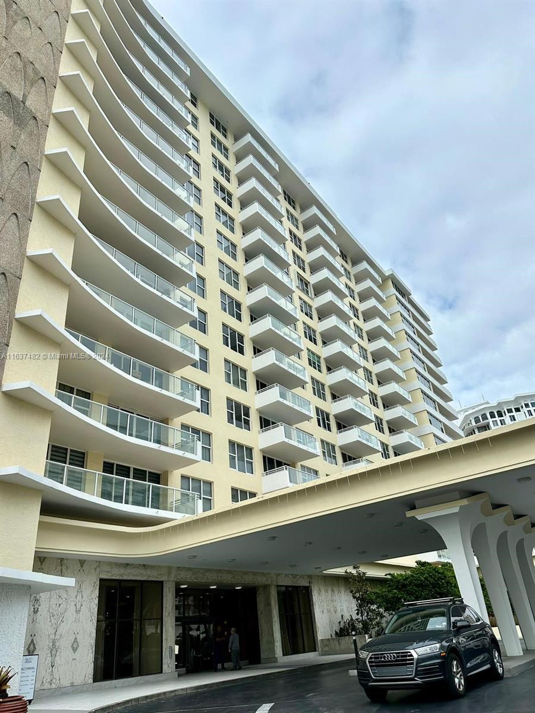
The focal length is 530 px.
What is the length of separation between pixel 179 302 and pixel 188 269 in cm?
250

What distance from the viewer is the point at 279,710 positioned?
10500 mm

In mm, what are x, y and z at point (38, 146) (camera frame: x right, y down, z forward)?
(-8047, -7379, 18484)

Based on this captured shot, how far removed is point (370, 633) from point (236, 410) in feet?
43.5

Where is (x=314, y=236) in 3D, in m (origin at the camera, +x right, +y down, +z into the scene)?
(4.27, -10.82, 47.56)

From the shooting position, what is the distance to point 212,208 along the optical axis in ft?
115

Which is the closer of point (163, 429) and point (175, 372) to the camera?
point (163, 429)

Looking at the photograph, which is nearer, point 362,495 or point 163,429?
point 362,495

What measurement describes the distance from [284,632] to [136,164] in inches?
981

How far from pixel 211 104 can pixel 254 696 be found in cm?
3828

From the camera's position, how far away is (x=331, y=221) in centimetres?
5272

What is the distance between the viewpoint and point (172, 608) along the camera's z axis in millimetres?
20719

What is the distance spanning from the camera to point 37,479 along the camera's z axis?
14234 millimetres

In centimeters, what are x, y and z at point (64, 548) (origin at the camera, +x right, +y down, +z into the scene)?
(-651, 615, 1689)

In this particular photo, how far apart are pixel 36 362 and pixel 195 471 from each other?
1079 cm

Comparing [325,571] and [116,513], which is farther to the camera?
[325,571]

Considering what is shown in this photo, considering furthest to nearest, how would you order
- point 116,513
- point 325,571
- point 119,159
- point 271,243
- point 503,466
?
point 271,243 → point 325,571 → point 119,159 → point 116,513 → point 503,466

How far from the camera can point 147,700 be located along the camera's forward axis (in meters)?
14.6

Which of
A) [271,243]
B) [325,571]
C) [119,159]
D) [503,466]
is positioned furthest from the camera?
[271,243]

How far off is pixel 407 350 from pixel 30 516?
160ft

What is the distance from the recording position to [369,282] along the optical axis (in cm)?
5538

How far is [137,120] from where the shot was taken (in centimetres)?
2775

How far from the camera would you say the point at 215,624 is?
25.3 meters
